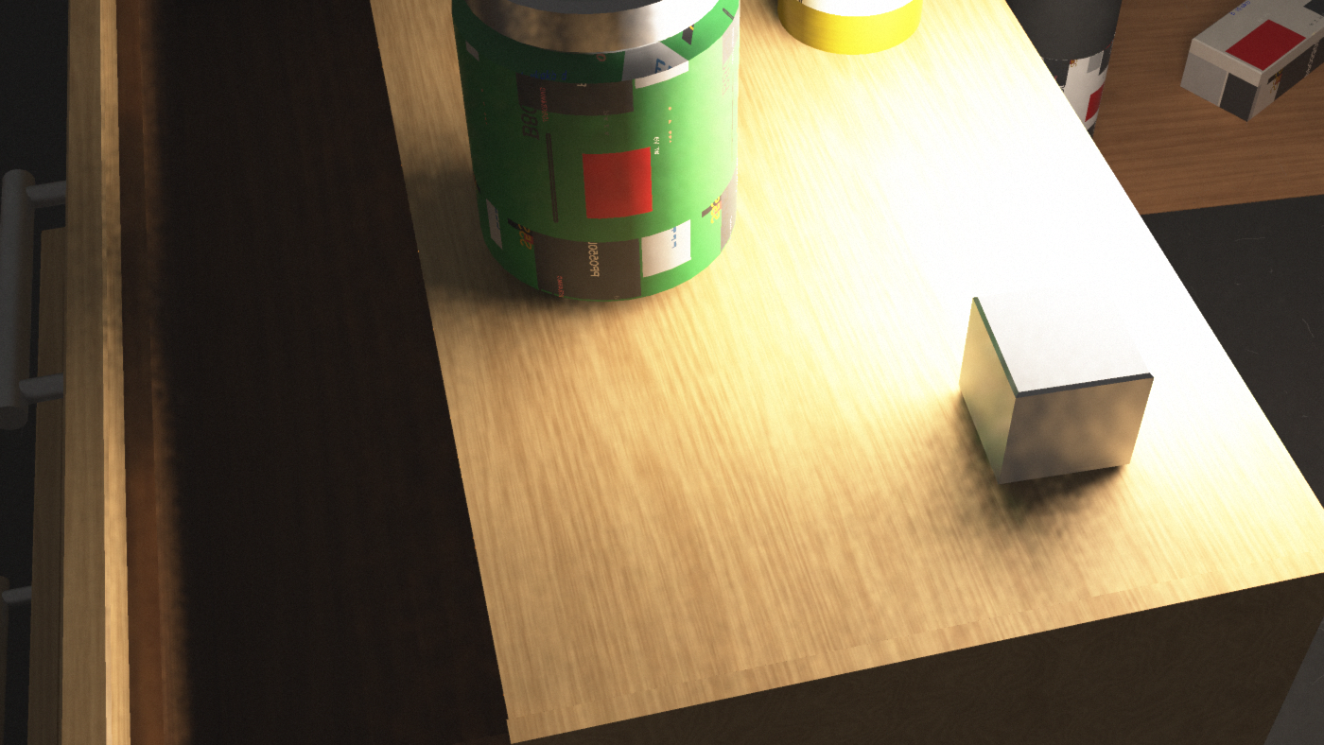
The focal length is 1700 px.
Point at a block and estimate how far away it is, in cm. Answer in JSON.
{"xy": [1053, 380], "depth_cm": 40.2}
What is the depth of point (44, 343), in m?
0.780
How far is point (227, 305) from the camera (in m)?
0.623
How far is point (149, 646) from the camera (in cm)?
42.9
